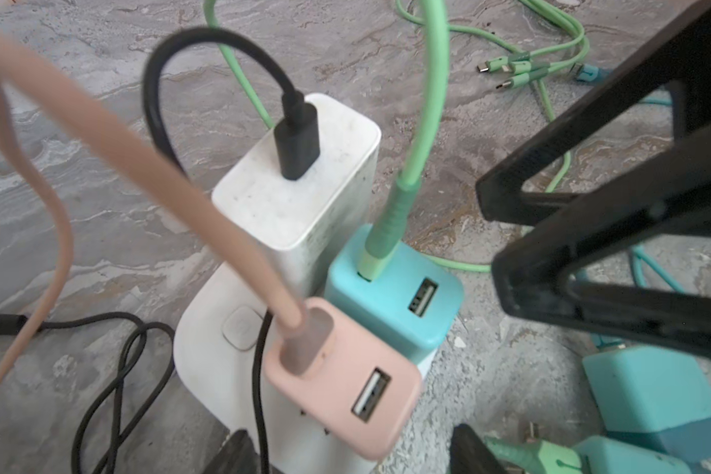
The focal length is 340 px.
Input: If you slide a card upward over the picture from the bottom, which of the pink plug at 343,389 or the white charger disappears later?
A: the pink plug
B: the white charger
Output: B
Input: If you read the image row by row starting at the top edge, which of the pink plug at 343,389 or the teal plug at 395,299 comes up first?
A: the pink plug
B: the teal plug
Output: B
Input: To help someone find the teal plug at 395,299, should I tell them to look left of the white socket in the image?
A: no
B: yes
Output: A
Input: Someone sees this photo directly on a screen. Which half, right or left, should they look at to find the white socket?
A: right
B: left
Output: B
Input: If both were the same real size, which would look smaller in the photo: the pink plug at 343,389 or the white socket?
A: the pink plug
B: the white socket
Output: B
